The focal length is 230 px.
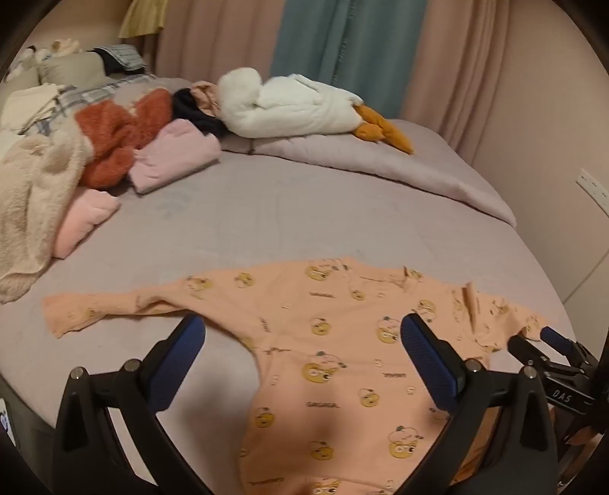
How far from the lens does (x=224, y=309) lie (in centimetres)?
25.2

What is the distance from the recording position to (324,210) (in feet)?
1.594

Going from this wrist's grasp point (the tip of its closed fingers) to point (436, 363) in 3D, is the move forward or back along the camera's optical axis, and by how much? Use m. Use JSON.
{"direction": "back", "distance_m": 0.059}

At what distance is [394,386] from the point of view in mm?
231

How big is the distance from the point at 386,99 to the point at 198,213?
1.302 metres

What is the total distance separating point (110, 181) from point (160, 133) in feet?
0.689

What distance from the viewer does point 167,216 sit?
0.387m

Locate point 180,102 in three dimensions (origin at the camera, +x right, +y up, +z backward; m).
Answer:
(-0.365, 0.430, -0.513)

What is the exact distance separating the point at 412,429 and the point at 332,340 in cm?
15.4

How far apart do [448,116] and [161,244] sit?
1.698 meters

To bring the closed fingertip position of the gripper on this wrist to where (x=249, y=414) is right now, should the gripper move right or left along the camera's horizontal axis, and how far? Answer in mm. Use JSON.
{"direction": "left", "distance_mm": 55}

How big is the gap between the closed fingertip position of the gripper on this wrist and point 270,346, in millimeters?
133

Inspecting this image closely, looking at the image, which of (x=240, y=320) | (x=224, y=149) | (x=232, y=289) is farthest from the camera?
(x=224, y=149)

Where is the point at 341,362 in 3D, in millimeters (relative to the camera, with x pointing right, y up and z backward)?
(41, -130, -245)

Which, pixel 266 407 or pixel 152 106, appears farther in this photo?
pixel 152 106

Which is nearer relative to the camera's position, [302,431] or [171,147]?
[302,431]

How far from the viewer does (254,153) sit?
2.127ft

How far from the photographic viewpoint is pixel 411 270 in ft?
1.247

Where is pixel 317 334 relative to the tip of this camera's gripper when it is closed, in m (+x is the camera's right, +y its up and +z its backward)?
(0.015, -0.069, -0.142)

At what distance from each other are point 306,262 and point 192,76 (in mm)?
1428

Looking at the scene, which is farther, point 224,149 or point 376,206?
point 224,149

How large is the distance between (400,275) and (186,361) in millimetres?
361

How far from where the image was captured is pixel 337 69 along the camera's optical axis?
102.7 centimetres

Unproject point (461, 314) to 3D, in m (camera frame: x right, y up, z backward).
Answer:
(0.270, -0.113, -0.329)

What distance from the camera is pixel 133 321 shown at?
23.0cm

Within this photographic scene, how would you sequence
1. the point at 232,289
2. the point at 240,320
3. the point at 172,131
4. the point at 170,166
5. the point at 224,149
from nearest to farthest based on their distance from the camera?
the point at 240,320 → the point at 232,289 → the point at 170,166 → the point at 172,131 → the point at 224,149

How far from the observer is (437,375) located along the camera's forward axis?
0.068 m
